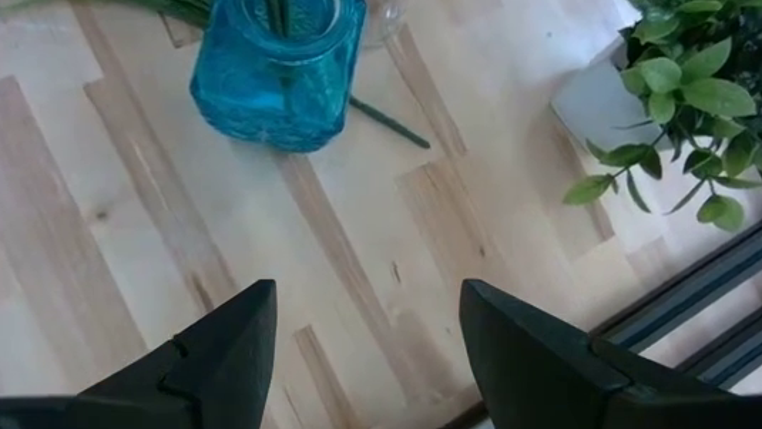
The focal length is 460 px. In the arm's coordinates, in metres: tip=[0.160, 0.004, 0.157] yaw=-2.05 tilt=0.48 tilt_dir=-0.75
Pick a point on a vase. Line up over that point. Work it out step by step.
Vase: at (271, 84)
Where the gripper would land: (314, 282)
Error right in the picture ≈ -0.027 m
Error up in the picture ≈ 0.084 m
Picture right, in the arm's axes = (cos(yaw), sin(yaw)) = (cos(-2.05), sin(-2.05)) = (-0.461, -0.887)
Picture up, in the arm's axes = (-sin(yaw), cos(yaw)) = (0.887, -0.461)
Move = error right * picture right + error up * picture up = -0.027 * (-0.461, -0.887) + 0.084 * (0.887, -0.461) = (0.087, -0.015) m
Target = tip + move = (0.160, 0.004) + (0.087, -0.015) = (0.247, -0.011) m
Length of the move = sqrt(0.087^2 + (-0.015)^2) = 0.088 m
Lined up before the move (within 0.02 m)? 0.088 >= 0.02, so no
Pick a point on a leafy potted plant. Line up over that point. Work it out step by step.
Leafy potted plant: at (707, 76)
Where the gripper would land: (314, 282)
Error right in the picture ≈ 0.170 m
Error up in the picture ≈ 0.096 m
Picture right, in the arm's axes = (cos(yaw), sin(yaw)) = (cos(-2.05), sin(-2.05)) = (-0.461, -0.887)
Picture up, in the arm's axes = (-sin(yaw), cos(yaw)) = (0.887, -0.461)
Move = error right * picture right + error up * picture up = 0.170 * (-0.461, -0.887) + 0.096 * (0.887, -0.461) = (0.007, -0.195) m
Target = tip + move = (0.160, 0.004) + (0.007, -0.195) = (0.167, -0.191) m
Length of the move = sqrt(0.007^2 + (-0.195)^2) = 0.195 m
Lined up before the move (within 0.02 m)? 0.195 >= 0.02, so no
